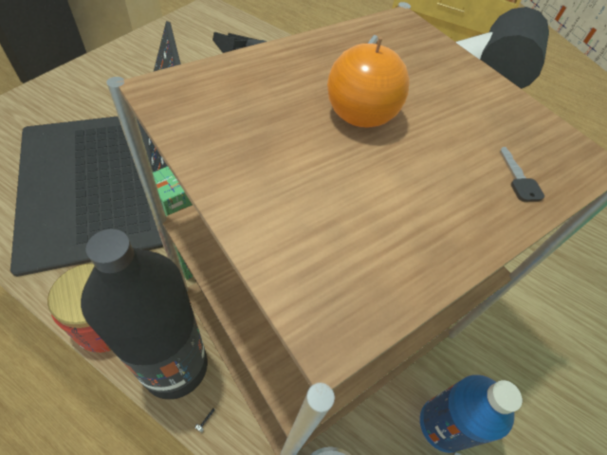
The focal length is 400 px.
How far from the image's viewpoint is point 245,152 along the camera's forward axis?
0.949 feet

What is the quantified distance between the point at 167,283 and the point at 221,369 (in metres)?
0.254

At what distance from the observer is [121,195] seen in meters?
0.699

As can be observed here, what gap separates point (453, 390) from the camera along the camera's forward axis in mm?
464

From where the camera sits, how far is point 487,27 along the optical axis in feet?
5.928

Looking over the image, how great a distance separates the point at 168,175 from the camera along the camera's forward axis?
49.4 centimetres

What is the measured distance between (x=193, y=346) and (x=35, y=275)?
1.078 feet

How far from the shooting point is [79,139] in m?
0.763

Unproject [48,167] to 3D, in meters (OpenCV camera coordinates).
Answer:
(-0.449, -0.106, 0.720)

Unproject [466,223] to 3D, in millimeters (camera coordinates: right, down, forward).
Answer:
(111, -3, 271)

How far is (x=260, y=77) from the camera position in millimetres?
341

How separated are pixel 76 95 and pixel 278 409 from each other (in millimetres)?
797

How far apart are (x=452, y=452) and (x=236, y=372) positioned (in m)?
0.307

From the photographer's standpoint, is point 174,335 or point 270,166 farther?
point 174,335

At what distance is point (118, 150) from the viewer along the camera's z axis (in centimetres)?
75.7

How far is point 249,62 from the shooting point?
35.2cm

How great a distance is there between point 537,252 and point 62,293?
0.551 meters

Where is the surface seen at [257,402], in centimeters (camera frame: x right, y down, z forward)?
(-6.1, 23.2, 53.6)

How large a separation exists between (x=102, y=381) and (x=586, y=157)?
4.739 feet
